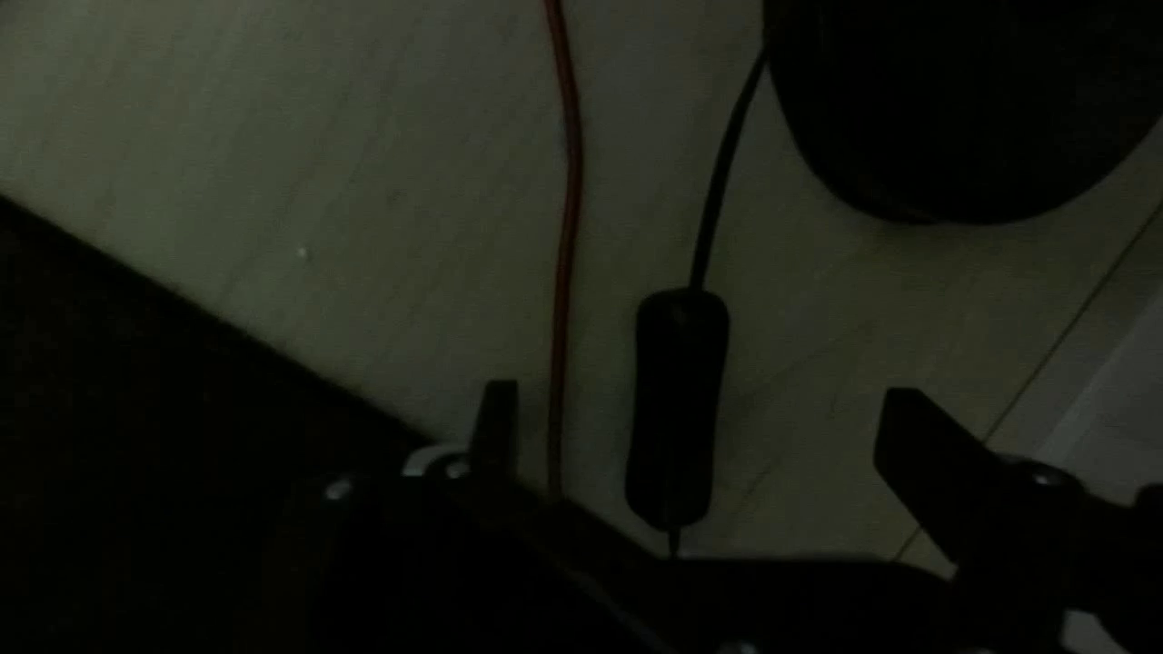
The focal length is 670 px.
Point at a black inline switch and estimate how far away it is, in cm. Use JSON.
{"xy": [684, 323], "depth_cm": 16.4}
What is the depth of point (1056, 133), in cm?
16.3
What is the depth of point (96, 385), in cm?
13.5
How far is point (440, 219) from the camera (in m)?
0.147
